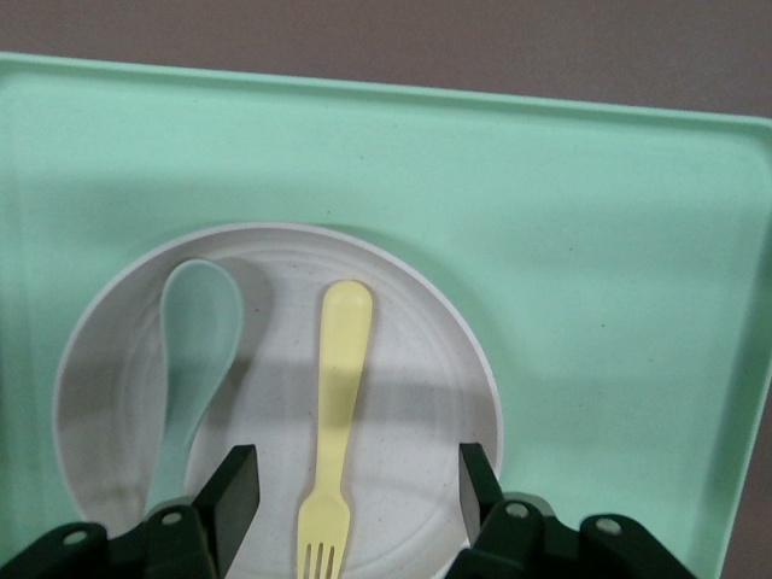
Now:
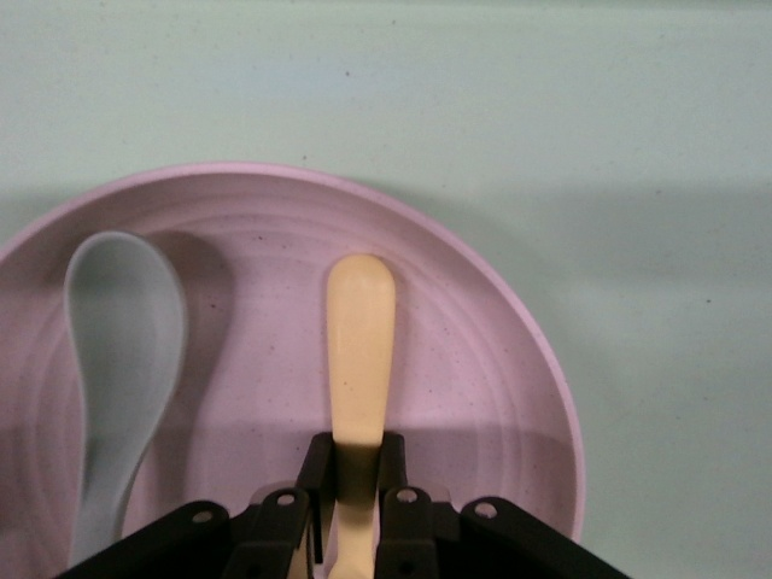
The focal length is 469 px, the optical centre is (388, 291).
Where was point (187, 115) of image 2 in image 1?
[247, 177]
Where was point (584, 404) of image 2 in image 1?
[514, 393]
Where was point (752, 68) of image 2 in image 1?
[636, 170]
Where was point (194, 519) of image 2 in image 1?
on the gripper
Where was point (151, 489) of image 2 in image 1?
[203, 437]
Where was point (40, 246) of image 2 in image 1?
[149, 267]
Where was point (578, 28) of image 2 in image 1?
[521, 135]
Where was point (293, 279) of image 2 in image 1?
[315, 295]
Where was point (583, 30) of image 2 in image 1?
[524, 137]
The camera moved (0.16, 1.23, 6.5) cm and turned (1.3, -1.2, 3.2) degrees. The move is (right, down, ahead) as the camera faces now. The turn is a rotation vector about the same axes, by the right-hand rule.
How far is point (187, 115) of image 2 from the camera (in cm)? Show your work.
In image 1: (247, 177)
Lens distortion: small
Corrected for the turn = (247, 177) rotated by (-1.3, 1.2, -3.2) degrees = (253, 197)
Shift in y = 197 - 115 = 82 px
Pixels from centre = 197 - 291 = -94 px
Depth = (focal length × move down - pixels from centre × move ahead) / shift = (469 × 1.23 - (-94) × 6.5) / 82 = (576.87 - (-611)) / 82 = 1187.87 / 82 = 14.5 cm
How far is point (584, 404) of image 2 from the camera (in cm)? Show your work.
In image 1: (514, 393)
Lens distortion: small
Corrected for the turn = (514, 393) rotated by (-1.3, 1.2, -3.2) degrees = (531, 397)
Shift in x = 531 - 584 = -53 px
Pixels from centre = 531 - 388 = 143 px
Depth = (focal length × move right - pixels from centre × move ahead) / shift = (469 × 0.16 - 143 × 6.5) / (-53) = (75.04 - 929.5) / (-53) = -854.46 / (-53) = 16.1 cm
